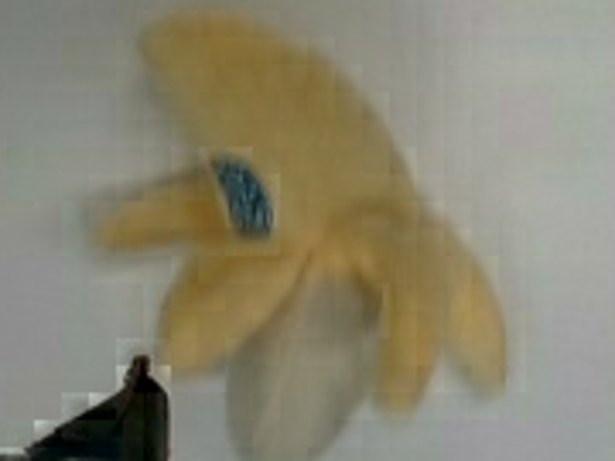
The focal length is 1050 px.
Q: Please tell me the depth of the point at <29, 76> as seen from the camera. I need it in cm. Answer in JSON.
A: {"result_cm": 27.1}
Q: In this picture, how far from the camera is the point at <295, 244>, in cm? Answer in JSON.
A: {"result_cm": 27.0}
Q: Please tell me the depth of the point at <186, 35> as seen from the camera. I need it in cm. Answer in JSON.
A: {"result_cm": 27.6}
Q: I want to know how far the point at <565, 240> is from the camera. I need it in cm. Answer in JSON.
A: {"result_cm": 27.3}
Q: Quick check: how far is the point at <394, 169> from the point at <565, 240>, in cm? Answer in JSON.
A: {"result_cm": 4.6}
